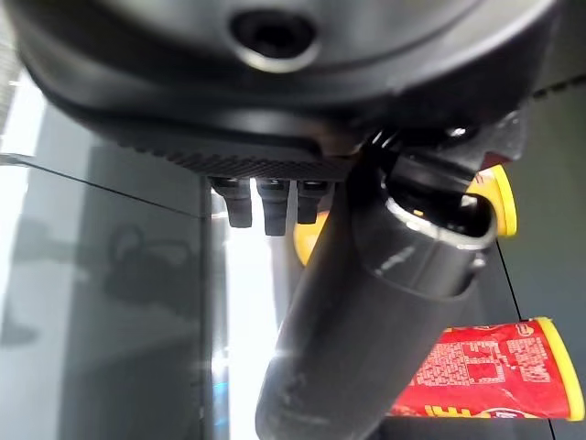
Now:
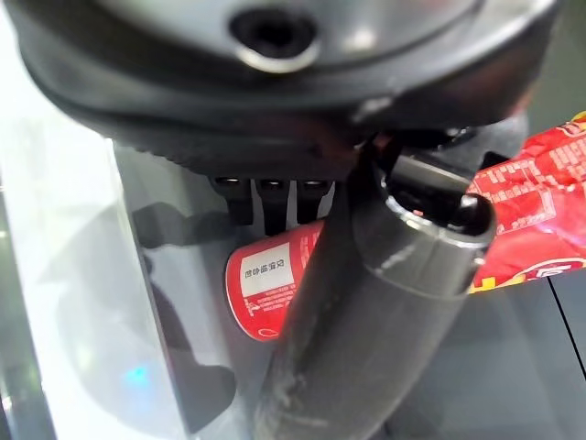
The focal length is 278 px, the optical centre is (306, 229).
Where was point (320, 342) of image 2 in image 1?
on the gripper
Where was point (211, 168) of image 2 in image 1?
on the gripper
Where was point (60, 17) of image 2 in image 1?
on the gripper
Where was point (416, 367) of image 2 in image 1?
on the gripper
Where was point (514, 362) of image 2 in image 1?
out of view
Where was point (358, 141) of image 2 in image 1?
on the gripper
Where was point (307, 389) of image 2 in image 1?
on the gripper
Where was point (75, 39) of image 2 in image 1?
on the gripper
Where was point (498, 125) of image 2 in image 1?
on the gripper
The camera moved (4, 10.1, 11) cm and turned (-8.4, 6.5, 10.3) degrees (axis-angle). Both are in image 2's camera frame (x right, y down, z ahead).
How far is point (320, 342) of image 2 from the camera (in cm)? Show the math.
Same point in image 1: it moves with the camera, so can't triangulate
Estimated depth ≈ 7.8 cm
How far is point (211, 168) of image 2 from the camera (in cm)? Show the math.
Same point in image 1: it moves with the camera, so can't triangulate
Estimated depth ≈ 8.1 cm
